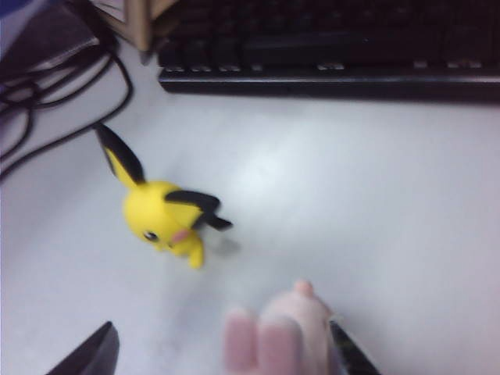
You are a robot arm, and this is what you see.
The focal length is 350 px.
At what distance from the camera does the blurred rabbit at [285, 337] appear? ~8.9 centimeters
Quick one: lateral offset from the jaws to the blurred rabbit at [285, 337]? right 1.7 centimeters
